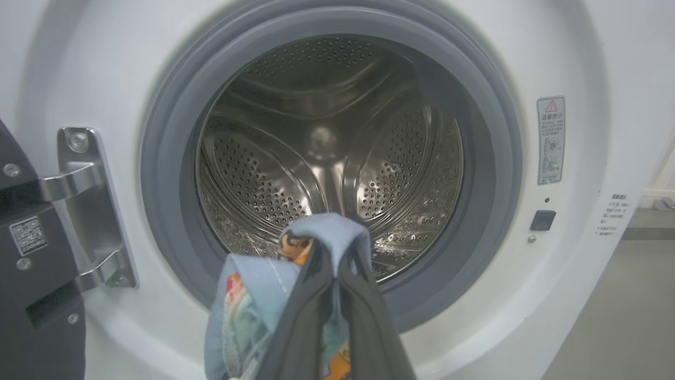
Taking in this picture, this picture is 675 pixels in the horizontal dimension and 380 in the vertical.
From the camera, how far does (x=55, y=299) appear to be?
0.182 meters

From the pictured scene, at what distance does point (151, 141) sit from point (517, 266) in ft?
1.192

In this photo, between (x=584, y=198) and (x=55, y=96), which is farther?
(x=584, y=198)

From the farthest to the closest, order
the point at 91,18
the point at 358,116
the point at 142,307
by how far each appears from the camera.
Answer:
the point at 358,116 → the point at 142,307 → the point at 91,18

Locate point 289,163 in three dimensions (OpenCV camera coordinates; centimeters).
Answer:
(-9.6, -5.2, 57.2)

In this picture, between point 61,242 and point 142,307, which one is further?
point 142,307

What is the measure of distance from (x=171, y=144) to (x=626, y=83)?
0.360 meters

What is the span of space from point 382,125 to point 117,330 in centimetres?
50.2

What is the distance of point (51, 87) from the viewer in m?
0.184

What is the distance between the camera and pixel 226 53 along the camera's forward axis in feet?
0.639

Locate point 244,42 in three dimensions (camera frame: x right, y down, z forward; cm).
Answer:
(-6.3, -10.0, 19.5)

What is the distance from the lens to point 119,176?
214 millimetres

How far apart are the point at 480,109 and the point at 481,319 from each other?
0.241 meters

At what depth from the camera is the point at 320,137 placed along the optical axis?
554mm

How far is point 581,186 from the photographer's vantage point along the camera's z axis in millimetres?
256

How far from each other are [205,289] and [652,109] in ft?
1.404

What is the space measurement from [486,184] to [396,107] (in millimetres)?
327

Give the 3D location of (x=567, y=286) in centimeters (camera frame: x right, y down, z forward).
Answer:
(25.2, 10.6, 28.7)

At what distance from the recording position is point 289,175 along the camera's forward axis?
0.582 metres

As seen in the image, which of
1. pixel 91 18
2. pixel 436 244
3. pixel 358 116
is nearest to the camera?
pixel 91 18

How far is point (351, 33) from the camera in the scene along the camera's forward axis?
0.657 feet

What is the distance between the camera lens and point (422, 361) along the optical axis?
32.4cm
